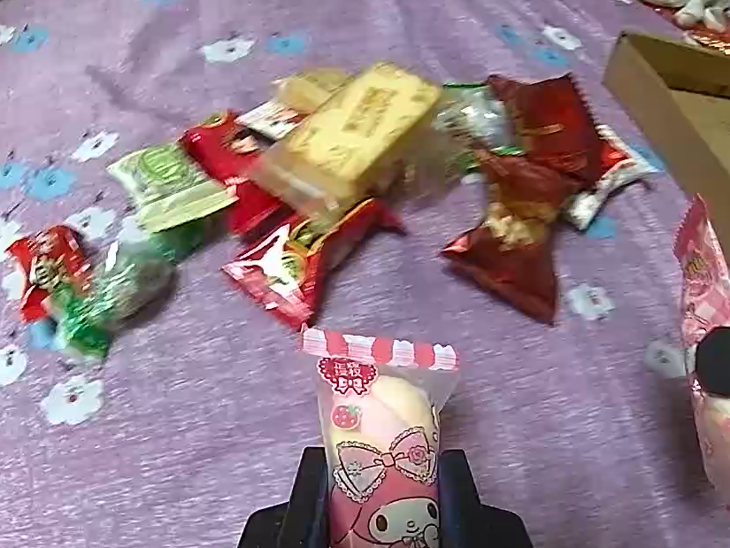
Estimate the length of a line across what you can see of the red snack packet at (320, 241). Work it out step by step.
True span ~ 5.1 cm
Opposite edges: (258, 302), (361, 201)
Span in the image = sqrt((361 - 258)**2 + (302 - 201)**2) = 144 px
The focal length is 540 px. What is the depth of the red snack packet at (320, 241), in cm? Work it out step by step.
Distance = focal length * true span / span in the image = 540 * 5.1 / 144 = 19.1 cm
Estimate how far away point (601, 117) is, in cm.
28.7
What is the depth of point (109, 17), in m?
0.262
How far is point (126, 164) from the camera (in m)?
0.197
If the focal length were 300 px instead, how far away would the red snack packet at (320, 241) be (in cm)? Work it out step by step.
Distance = focal length * true span / span in the image = 300 * 5.1 / 144 = 10.6 cm
